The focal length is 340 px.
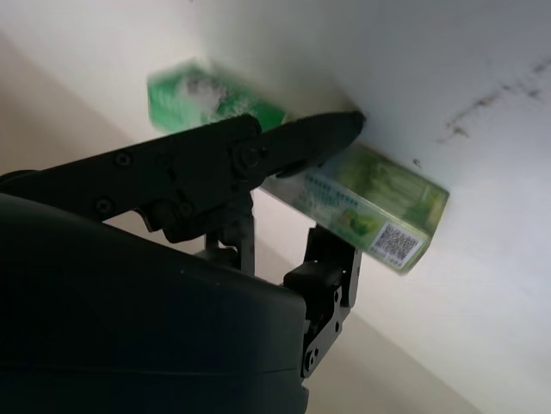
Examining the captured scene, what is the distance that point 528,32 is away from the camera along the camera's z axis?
0.104m
